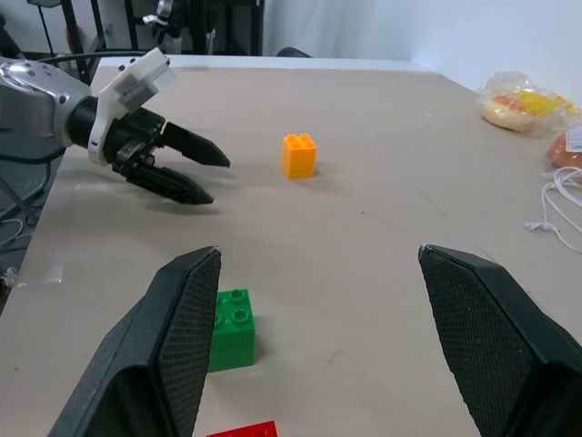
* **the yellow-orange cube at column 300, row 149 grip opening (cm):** 3.7
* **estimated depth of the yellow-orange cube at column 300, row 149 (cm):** 39.3
